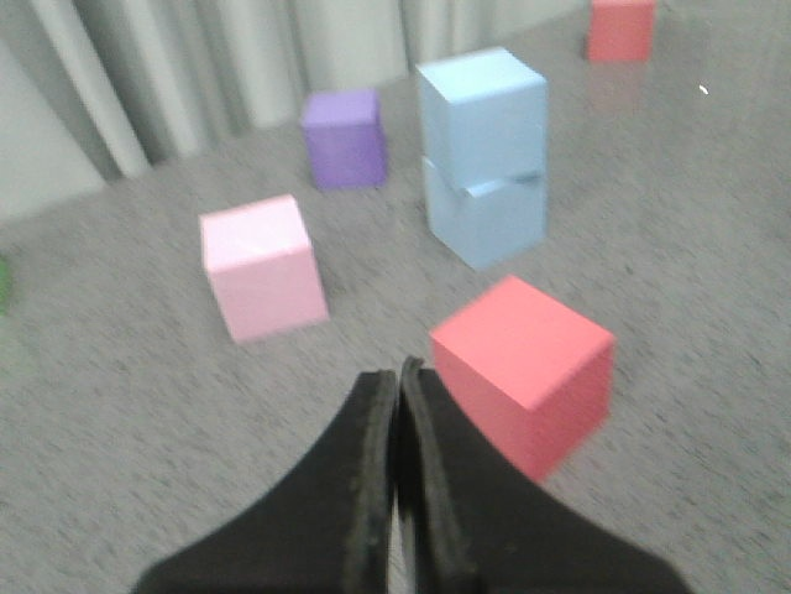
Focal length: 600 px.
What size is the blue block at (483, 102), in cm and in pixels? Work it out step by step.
True size ≈ 8.5 cm
Opposite edges: (479, 51), (490, 178)
Size in pixels = sqrt((490 - 479)^2 + (178 - 51)^2) = 127 px
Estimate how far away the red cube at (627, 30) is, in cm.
61.0
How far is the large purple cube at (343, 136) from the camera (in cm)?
52.4
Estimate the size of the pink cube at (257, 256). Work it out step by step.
True size ≈ 8.4 cm
Opposite edges: (245, 206), (276, 330)
Size in pixels = sqrt((276 - 245)^2 + (330 - 206)^2) = 128 px
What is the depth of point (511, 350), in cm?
27.7
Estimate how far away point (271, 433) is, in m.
0.331
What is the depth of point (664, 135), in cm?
53.0
